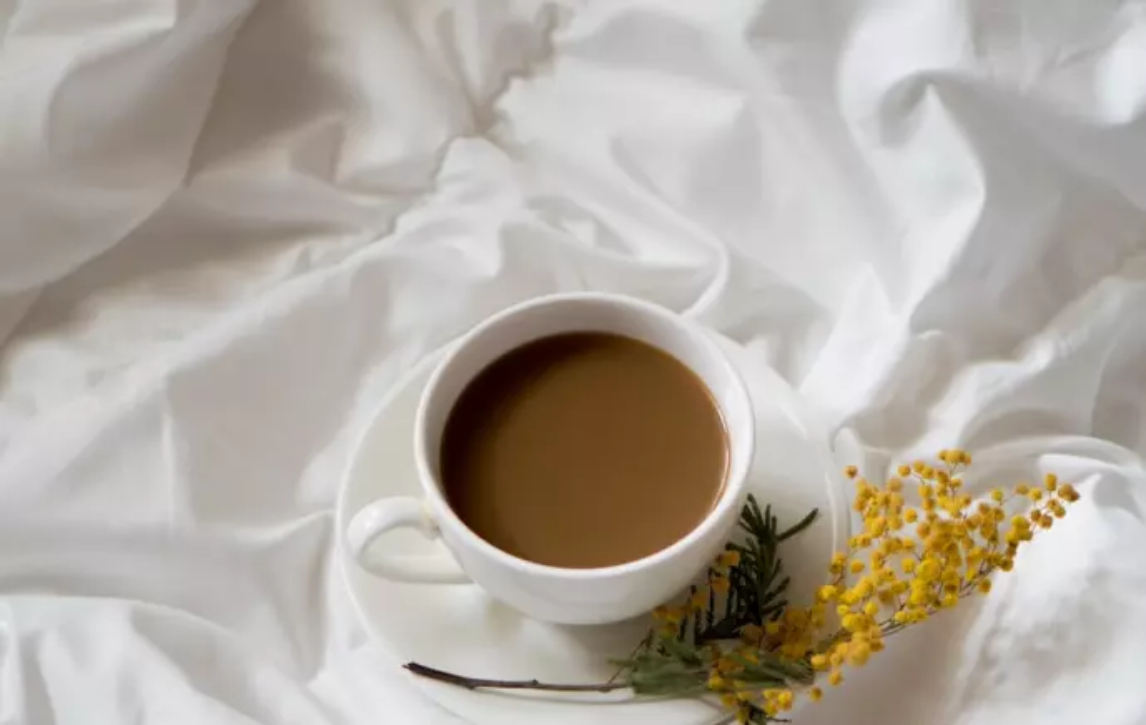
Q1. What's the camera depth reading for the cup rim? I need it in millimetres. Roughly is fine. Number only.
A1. 518

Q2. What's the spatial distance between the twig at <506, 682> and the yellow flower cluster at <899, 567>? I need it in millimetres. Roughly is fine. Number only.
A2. 125

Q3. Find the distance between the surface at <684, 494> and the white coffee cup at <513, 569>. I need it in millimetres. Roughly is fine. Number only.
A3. 60

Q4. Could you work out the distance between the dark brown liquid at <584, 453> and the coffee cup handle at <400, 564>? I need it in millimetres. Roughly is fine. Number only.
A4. 63

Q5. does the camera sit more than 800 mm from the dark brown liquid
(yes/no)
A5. No

